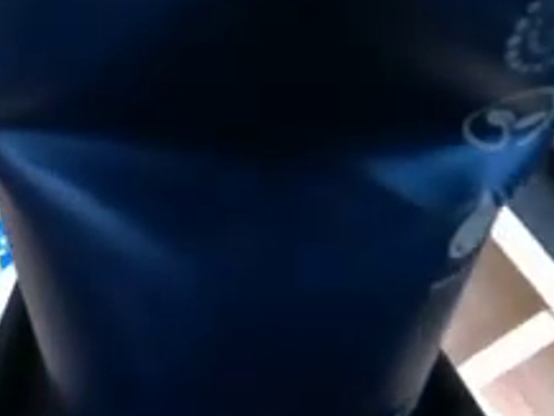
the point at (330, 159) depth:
52 millimeters
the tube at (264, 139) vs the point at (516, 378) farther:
the point at (516, 378)
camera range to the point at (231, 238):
52 millimeters
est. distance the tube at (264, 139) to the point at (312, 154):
3 millimeters
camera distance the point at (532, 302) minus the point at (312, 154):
512 millimeters
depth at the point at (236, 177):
51 millimeters
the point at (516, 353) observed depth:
563 millimeters
